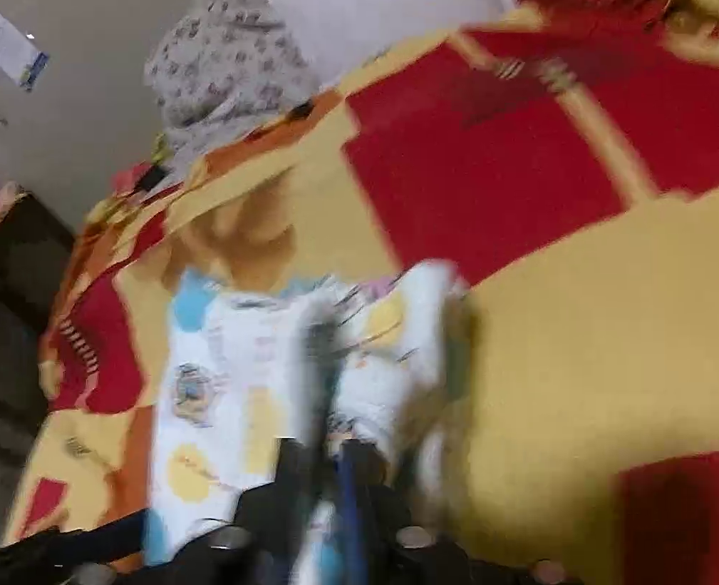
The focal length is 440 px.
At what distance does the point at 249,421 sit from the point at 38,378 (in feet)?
7.682

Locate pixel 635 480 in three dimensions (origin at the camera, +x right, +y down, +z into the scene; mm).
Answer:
(100, 62, 122)

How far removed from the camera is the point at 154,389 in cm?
31.8

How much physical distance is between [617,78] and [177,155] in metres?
0.917

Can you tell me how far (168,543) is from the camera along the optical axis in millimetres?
139

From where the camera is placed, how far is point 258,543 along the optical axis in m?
0.076

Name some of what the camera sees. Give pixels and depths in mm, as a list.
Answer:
- garment [236, 374]: 148 mm

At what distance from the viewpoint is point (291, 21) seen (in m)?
0.674

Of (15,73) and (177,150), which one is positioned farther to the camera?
(15,73)

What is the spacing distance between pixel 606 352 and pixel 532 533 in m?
0.073

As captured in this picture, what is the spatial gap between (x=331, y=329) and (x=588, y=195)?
128 mm

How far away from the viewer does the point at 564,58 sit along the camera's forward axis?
8.21 inches

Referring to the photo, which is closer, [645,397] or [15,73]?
[645,397]

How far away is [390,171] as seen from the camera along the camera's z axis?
23.6 centimetres

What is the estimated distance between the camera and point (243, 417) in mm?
140

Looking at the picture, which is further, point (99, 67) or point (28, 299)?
point (28, 299)

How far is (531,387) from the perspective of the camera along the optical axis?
162mm

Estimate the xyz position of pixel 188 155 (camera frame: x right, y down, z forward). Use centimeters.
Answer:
(-35.6, -30.1, 85.4)
